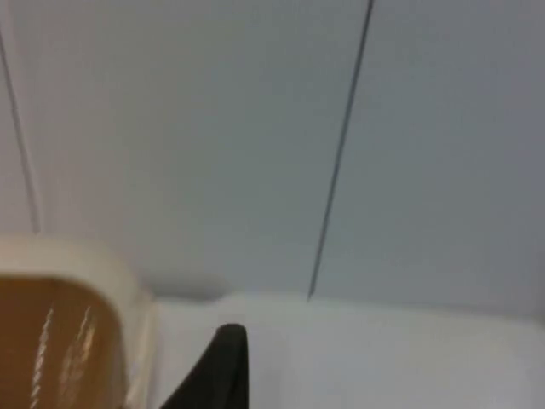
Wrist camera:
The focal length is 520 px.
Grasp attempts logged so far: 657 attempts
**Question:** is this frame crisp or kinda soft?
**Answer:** soft, a bit blurry

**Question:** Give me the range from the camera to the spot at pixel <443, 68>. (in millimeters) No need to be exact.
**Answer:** Approx. 562 mm.

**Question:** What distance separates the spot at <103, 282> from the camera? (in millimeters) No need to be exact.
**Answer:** Approx. 430 mm.

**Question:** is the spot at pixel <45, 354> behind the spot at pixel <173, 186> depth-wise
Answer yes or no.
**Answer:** No.

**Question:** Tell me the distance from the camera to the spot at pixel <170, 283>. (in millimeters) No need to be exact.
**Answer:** Approx. 798 mm.

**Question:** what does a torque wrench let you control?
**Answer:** how tight a fastener gets

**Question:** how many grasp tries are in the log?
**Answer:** The log shows 657 attempts so far.

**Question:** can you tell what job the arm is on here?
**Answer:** not clear from this frame

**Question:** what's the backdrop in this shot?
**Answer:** pale panels with thin dark seams

